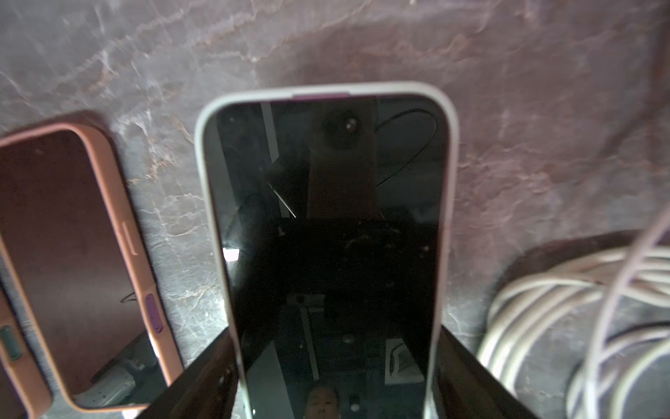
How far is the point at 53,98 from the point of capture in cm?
12.2

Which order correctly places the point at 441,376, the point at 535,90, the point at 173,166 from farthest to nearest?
the point at 173,166 → the point at 535,90 → the point at 441,376

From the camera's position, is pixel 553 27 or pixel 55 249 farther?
pixel 55 249

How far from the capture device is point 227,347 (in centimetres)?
8.1

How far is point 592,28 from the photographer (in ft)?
0.315

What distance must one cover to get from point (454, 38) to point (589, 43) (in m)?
0.054

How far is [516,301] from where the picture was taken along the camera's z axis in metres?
0.107

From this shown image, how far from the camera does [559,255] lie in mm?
111

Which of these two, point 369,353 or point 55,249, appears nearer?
point 369,353

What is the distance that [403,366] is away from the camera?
0.094 metres

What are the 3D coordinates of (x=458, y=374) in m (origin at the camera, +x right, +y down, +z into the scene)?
(0.039, 0.048, 0.071)

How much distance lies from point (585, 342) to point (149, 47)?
0.254 meters

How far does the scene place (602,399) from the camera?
0.114 m

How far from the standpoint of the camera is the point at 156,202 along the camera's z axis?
0.414ft

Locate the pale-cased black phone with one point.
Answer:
[326,181]

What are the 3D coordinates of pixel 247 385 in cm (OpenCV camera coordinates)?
(-3.3, 6.6, 9.2)

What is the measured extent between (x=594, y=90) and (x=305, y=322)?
151mm

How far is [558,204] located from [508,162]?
3.0cm
